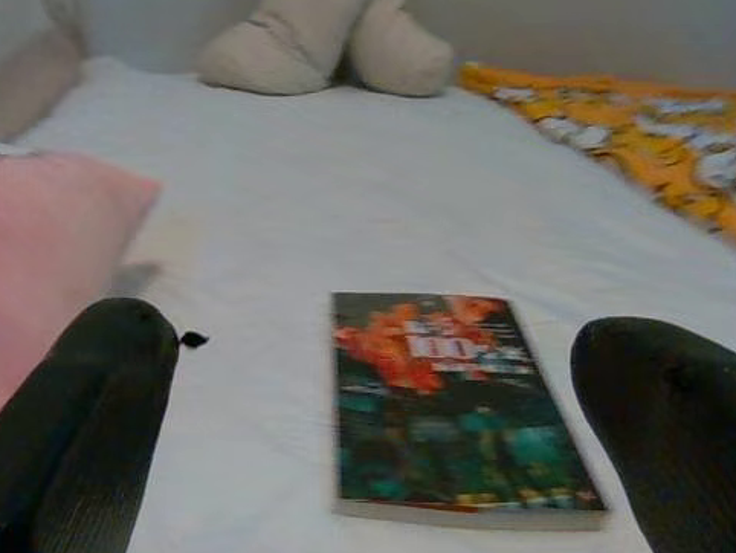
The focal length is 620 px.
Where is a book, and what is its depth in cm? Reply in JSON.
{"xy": [455, 437], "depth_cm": 36.1}
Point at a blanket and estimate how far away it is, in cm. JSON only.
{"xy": [730, 159], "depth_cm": 94.8}
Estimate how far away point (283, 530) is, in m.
0.302
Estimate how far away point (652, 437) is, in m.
0.083
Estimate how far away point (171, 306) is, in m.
0.468
